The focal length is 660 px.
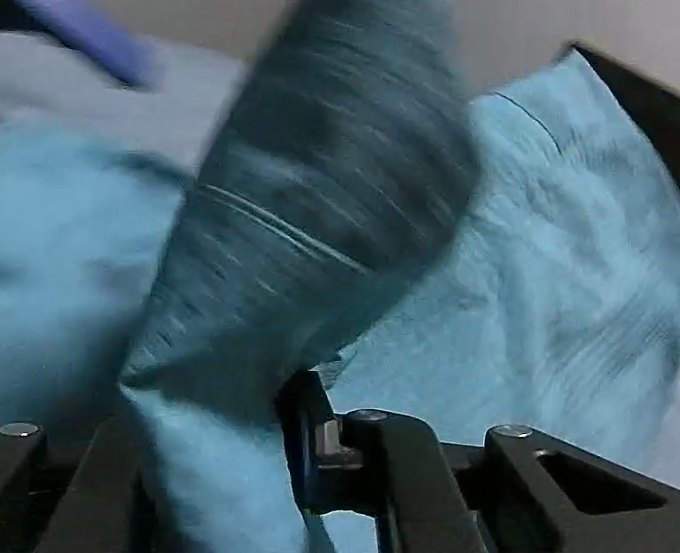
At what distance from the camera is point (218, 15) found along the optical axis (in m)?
2.20

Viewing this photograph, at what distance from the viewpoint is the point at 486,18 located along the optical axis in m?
2.11

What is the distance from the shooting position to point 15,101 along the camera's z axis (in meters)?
0.45

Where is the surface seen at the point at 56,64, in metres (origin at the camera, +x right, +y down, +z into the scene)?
(-0.275, -0.206, 0.579)

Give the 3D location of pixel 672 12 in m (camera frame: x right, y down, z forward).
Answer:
(1.077, -0.802, 1.788)

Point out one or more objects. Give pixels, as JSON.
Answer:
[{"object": "crumpled teal cotton garment", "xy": [566, 231]}]

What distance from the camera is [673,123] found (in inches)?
65.05

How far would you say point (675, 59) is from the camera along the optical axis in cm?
179.7

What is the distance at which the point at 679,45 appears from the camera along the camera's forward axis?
5.865ft

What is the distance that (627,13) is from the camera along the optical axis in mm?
1867

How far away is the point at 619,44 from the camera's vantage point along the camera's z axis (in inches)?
74.36
